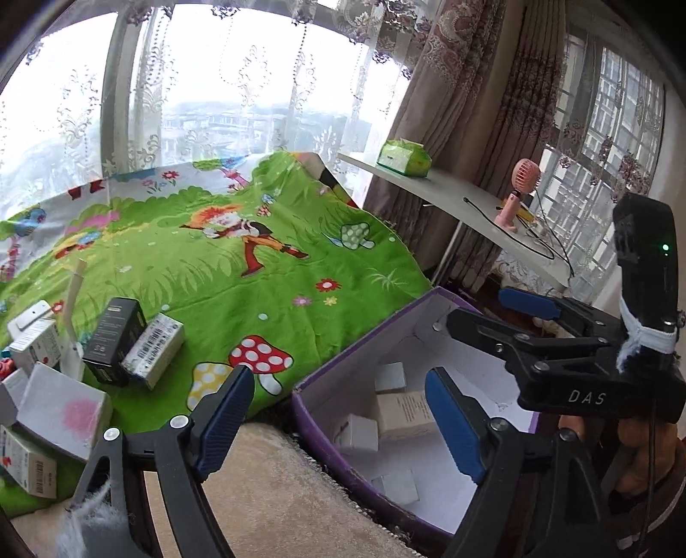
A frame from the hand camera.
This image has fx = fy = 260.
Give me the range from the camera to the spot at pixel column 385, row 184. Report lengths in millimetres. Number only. 987
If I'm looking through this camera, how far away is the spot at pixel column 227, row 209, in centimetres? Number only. 49.4
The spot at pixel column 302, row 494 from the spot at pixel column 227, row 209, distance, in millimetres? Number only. 516
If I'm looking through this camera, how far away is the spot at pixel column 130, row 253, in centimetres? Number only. 32.7
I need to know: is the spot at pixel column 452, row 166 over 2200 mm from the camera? No
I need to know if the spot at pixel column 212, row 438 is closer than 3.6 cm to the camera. No
